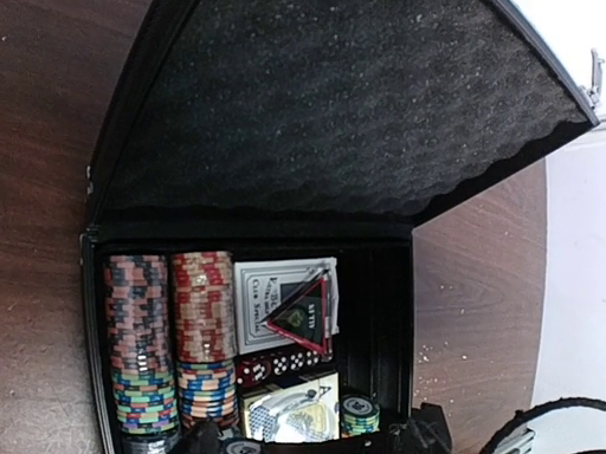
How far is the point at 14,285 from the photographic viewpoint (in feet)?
0.648

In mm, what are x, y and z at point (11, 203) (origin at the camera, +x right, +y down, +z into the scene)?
(-178, -15, 199)

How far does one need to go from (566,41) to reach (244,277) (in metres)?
0.677

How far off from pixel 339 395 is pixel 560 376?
669mm

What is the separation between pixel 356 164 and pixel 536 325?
0.695 meters

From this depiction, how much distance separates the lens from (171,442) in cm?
21.4

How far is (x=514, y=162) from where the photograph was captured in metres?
0.295

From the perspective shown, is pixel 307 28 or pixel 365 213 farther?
pixel 365 213

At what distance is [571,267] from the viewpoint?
760 mm

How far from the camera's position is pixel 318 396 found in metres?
0.303

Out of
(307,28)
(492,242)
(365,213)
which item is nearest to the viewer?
(307,28)

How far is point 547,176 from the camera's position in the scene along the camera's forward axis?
2.812 feet

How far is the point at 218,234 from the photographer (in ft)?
0.806

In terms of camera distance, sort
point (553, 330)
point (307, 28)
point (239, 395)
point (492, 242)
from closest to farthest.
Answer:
point (307, 28) → point (239, 395) → point (492, 242) → point (553, 330)

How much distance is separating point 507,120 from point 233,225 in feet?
0.631

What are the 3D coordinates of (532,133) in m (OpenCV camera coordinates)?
(0.171, -0.071, 0.259)

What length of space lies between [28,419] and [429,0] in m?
0.306

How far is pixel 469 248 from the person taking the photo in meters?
0.525

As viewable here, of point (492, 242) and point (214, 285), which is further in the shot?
point (492, 242)

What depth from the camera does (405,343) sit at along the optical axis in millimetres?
380

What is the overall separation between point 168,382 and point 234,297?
0.245 ft

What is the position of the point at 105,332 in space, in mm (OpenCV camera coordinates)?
(-116, 62, 209)

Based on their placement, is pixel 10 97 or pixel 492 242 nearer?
pixel 10 97
